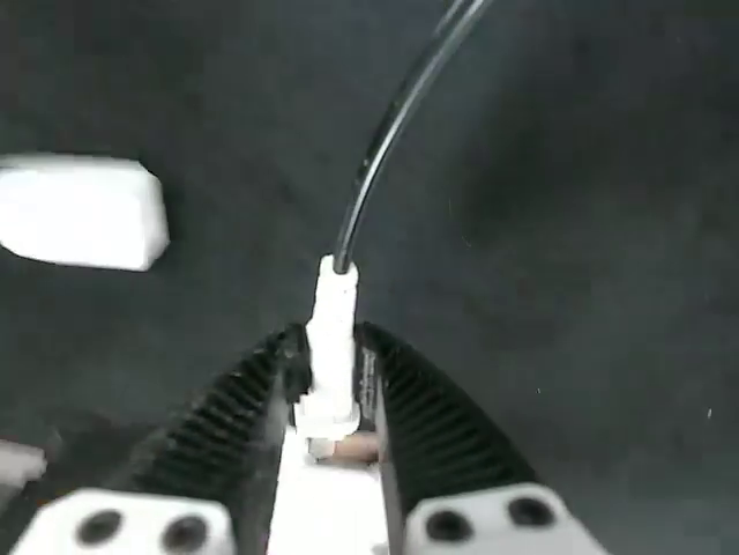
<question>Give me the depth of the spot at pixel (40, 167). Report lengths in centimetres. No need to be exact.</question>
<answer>approx. 17 cm</answer>
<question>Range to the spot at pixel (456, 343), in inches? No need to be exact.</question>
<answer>approx. 9 in</answer>
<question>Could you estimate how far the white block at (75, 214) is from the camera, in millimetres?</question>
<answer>approx. 170 mm</answer>
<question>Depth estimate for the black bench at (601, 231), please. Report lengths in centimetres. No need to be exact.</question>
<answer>approx. 18 cm</answer>
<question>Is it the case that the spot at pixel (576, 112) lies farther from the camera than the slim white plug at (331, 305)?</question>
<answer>yep</answer>
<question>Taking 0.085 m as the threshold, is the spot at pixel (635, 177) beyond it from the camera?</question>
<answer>yep</answer>
